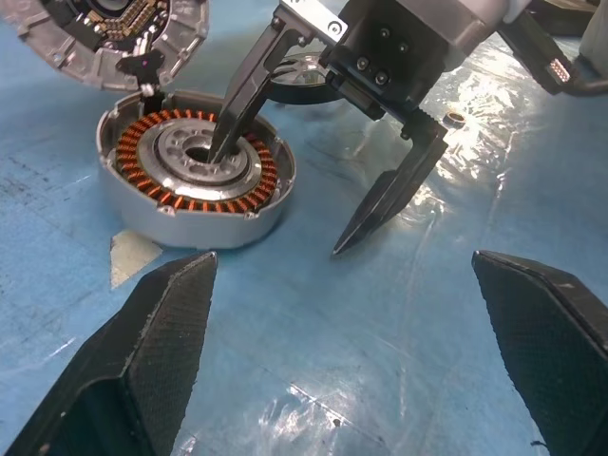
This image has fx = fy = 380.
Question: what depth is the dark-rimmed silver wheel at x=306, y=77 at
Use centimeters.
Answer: 28.0 centimeters.

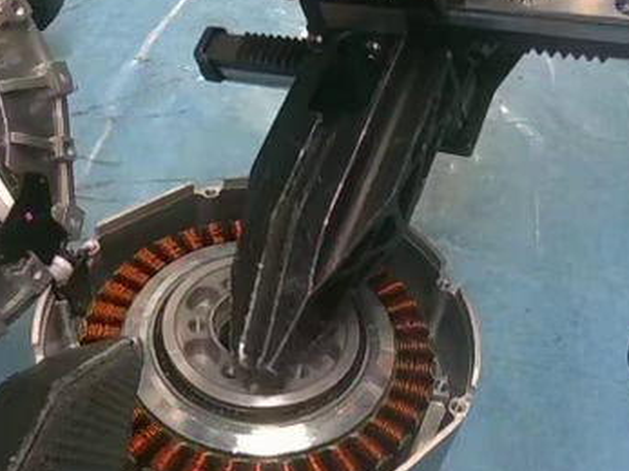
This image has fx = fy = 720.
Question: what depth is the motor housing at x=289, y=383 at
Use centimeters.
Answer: 12.8 centimeters.

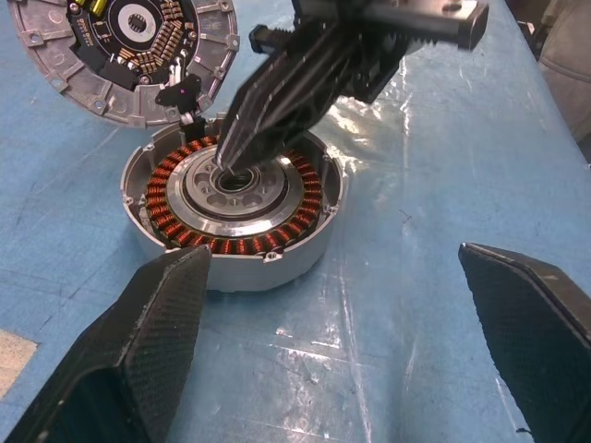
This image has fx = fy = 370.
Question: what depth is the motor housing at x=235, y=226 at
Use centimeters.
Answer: 13.9 centimeters.

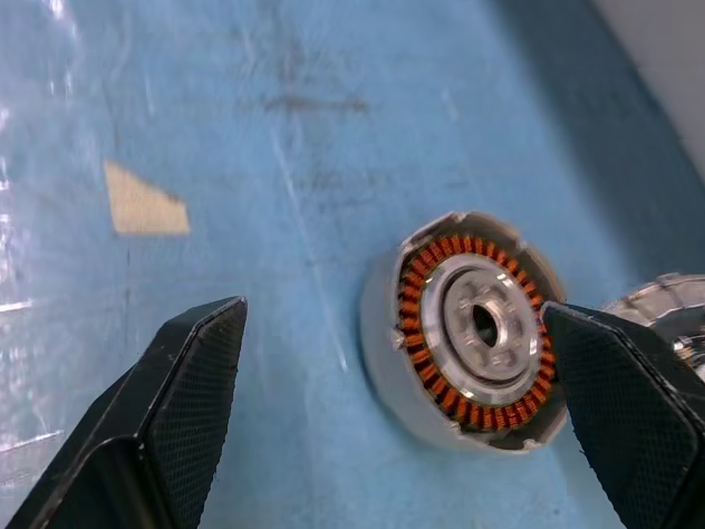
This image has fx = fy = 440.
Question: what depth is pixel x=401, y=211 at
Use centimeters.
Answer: 22.0 centimeters.

